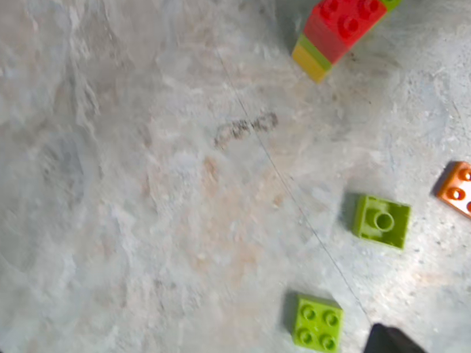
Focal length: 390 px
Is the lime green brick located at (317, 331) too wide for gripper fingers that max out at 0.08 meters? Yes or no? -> no
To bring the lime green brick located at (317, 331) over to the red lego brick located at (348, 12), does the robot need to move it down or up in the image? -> up
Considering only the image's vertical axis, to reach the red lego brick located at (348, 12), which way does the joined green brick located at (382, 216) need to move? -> up
